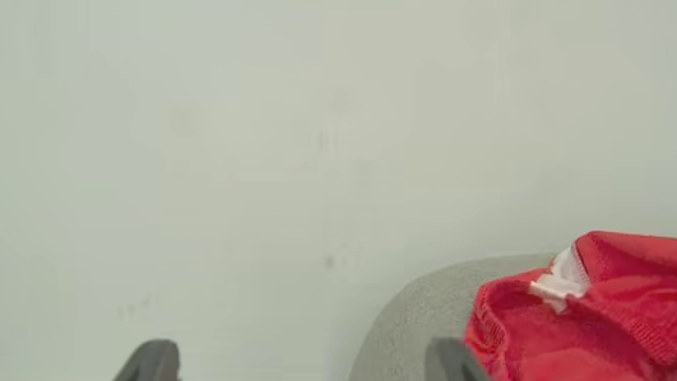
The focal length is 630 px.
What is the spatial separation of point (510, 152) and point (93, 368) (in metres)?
0.475

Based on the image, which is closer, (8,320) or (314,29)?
(314,29)

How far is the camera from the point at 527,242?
0.589m

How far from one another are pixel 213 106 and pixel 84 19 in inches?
4.58

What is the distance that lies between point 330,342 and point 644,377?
375mm

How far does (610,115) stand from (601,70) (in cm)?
3.9

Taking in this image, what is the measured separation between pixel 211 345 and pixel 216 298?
5.8 centimetres

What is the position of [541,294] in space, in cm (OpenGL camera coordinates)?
(12.0, -6.0, -36.1)

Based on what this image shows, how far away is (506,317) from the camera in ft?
1.166

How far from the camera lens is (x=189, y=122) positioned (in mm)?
548

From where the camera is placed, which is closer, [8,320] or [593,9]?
[593,9]

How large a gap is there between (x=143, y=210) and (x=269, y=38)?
190 millimetres

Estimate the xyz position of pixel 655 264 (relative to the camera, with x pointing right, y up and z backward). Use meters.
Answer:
(0.177, -0.040, -0.344)

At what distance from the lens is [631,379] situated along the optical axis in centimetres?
27.8

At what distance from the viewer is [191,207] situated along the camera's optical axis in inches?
22.60

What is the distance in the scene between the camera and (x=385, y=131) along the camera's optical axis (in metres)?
0.552

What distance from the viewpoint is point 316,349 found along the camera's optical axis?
24.84 inches

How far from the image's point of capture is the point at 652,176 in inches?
22.26

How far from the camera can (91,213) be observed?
576 mm

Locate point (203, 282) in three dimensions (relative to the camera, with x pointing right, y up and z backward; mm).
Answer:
(-132, -88, -601)

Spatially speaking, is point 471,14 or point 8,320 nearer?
point 471,14
